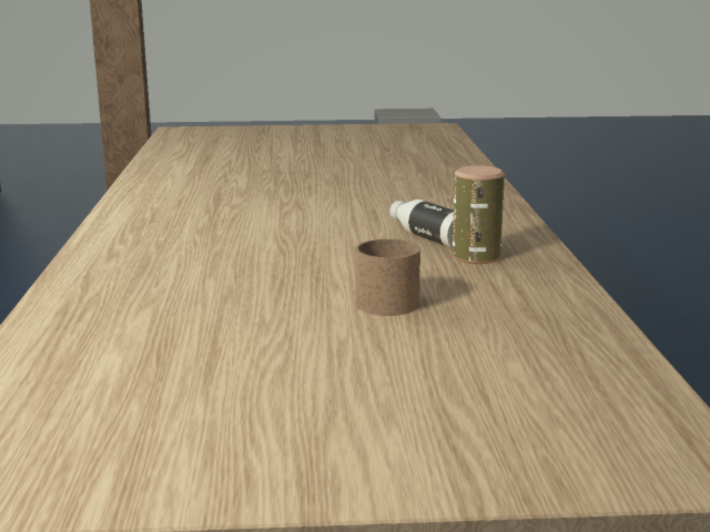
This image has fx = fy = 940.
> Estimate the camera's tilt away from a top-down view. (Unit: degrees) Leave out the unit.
71
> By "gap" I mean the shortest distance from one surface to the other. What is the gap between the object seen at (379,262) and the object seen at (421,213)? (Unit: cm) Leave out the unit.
18.0
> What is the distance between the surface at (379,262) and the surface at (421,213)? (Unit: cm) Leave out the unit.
29.8
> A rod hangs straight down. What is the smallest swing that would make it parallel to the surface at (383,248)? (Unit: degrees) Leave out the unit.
0
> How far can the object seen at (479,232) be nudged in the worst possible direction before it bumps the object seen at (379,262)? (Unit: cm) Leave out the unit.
14.8
